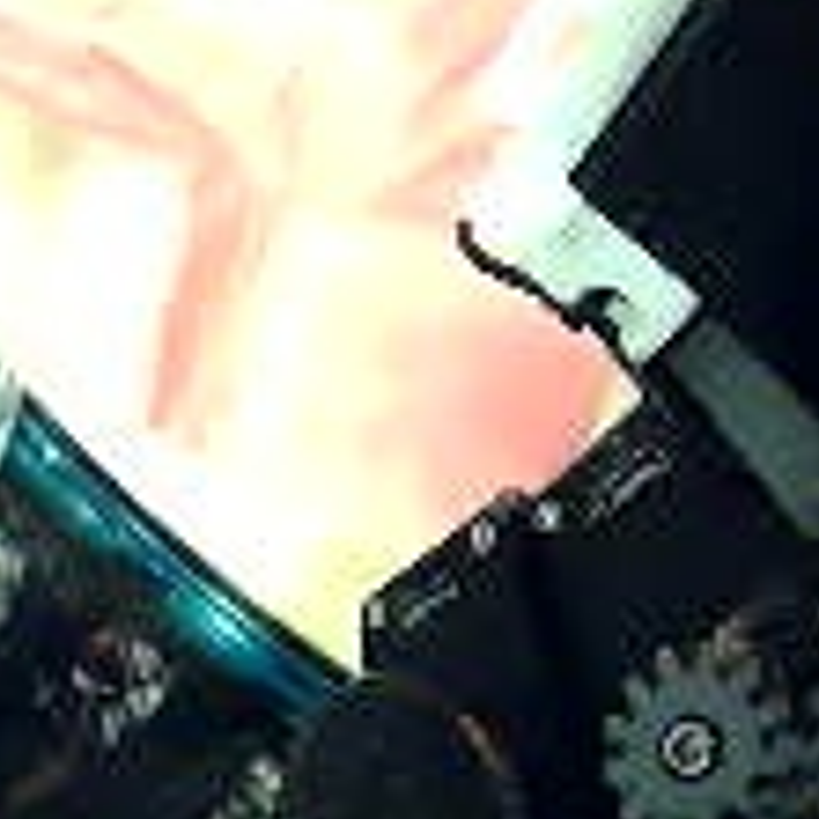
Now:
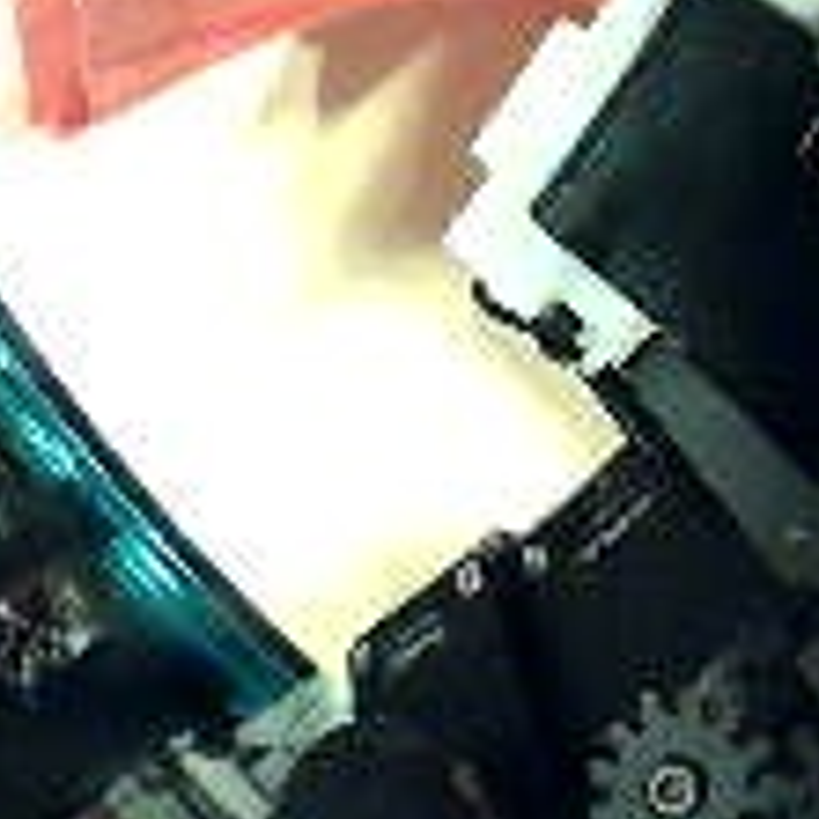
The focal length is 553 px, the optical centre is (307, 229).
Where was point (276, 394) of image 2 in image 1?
[280, 457]
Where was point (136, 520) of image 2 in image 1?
[189, 577]
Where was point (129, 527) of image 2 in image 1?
[184, 584]
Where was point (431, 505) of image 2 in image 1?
[411, 527]
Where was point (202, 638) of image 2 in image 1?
[258, 668]
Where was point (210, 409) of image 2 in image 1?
[231, 476]
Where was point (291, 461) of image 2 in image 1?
[299, 507]
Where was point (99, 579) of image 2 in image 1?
[164, 636]
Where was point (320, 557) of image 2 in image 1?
[334, 580]
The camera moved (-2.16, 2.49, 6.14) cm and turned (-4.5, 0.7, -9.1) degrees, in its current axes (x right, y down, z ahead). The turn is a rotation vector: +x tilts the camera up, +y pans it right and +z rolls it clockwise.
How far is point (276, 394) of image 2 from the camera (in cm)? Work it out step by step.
Same point in image 1: (280, 457)
Lens distortion: too large to triangulate
Depth: about 21.7 cm
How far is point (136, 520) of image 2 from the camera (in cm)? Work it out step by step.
Same point in image 1: (189, 577)
Lens distortion: too large to triangulate
Depth: about 30.0 cm
